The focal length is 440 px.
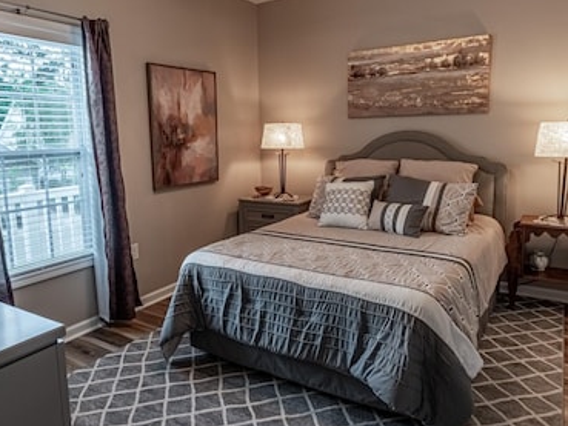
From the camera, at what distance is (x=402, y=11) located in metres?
3.69

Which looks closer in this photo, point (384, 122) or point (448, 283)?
point (448, 283)

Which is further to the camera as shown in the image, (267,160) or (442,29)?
(267,160)

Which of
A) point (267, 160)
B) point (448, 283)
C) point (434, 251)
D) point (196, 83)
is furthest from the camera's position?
point (267, 160)

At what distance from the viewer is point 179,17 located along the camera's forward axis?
3.55m

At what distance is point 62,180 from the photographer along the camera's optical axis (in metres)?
2.93

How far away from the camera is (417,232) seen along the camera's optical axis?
2.95 m

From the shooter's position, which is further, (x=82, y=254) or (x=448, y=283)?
(x=82, y=254)

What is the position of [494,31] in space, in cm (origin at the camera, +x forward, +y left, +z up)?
(339, -164, 142)

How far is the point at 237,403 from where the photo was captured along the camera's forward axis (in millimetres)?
2303

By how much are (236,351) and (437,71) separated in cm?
269

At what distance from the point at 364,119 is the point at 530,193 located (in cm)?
147

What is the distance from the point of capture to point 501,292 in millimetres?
3620

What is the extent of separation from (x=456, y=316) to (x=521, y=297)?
1.81 m

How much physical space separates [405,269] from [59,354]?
66.5 inches

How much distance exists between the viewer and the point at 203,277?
247 cm

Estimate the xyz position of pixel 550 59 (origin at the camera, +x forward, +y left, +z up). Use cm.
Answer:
(325, -197, 115)

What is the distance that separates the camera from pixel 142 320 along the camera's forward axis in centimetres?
330

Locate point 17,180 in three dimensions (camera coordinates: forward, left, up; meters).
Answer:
(2.68, 1.63, 0.20)

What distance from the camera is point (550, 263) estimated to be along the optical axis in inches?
136

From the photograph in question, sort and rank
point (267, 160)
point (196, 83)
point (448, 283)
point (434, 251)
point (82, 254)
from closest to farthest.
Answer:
point (448, 283), point (434, 251), point (82, 254), point (196, 83), point (267, 160)

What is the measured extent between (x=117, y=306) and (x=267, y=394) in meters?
1.42

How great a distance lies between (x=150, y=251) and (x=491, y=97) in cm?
297
